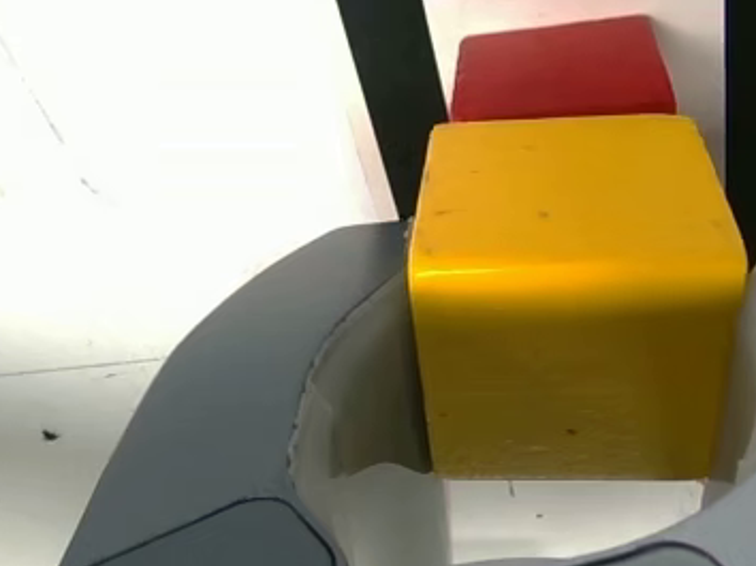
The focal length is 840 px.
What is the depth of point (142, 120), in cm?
20.0
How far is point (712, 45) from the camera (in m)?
0.18
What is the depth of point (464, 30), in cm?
17.9
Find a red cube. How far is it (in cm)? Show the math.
Location: (564, 71)
Opposite edges: (455, 75), (664, 63)
Span in pixels = sqrt((664 - 455)^2 + (75 - 63)^2) = 209 px
Real span: about 3.9 cm
Depth = focal length * real span / span in pixels = 840 * 3.9 / 209 = 15.7 cm
